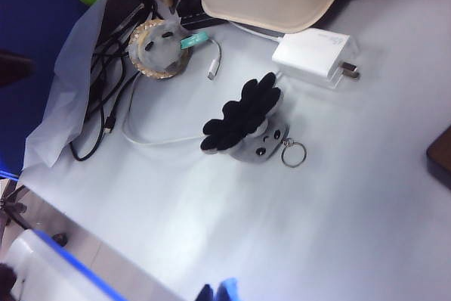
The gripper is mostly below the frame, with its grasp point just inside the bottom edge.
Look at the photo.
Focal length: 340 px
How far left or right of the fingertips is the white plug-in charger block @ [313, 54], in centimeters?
right 6.6

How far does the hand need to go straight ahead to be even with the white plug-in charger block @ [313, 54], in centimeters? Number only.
25.5

